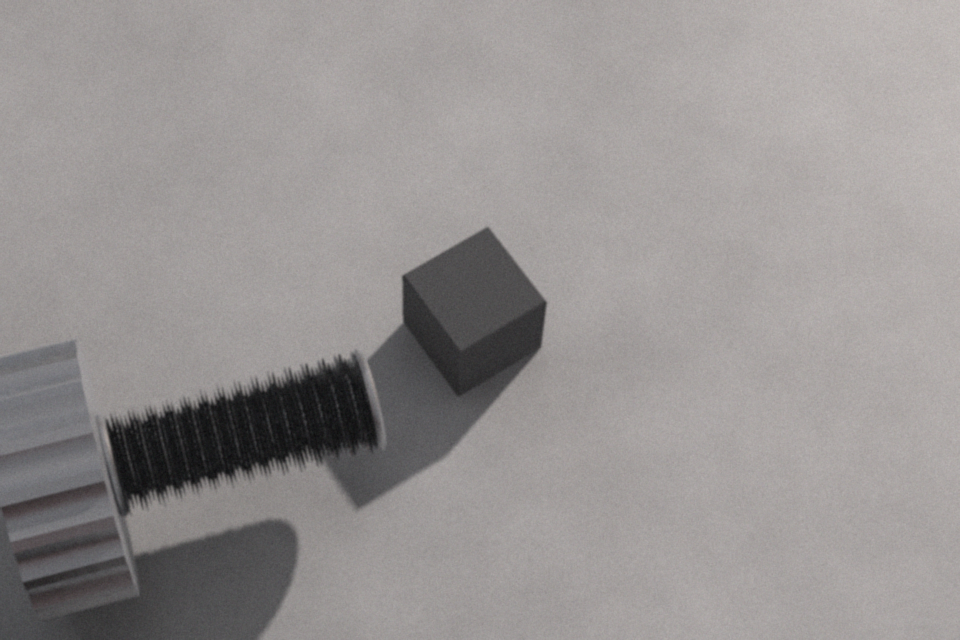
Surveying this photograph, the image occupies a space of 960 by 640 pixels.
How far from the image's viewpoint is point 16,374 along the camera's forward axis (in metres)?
0.33

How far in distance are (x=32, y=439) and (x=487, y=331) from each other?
0.294 feet

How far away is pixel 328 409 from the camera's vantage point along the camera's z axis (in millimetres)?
345

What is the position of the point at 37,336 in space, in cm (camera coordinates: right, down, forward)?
(-8.9, 0.3, 38.4)

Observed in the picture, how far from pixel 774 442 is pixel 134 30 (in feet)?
0.54

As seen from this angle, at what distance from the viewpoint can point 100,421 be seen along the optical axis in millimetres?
341

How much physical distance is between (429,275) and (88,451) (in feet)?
0.26

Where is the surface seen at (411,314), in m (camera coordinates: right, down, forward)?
(-0.014, -0.001, 0.379)

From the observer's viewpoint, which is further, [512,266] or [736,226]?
[736,226]

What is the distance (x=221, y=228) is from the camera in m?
0.40

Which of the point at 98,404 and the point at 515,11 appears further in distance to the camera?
the point at 515,11

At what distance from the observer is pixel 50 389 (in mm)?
327

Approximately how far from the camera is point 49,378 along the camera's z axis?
1.086 ft

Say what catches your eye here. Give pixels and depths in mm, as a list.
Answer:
- block (473, 311): 367 mm

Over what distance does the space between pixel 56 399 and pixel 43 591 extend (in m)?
0.03

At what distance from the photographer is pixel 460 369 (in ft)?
1.21

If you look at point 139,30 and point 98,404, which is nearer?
point 98,404

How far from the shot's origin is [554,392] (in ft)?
1.25
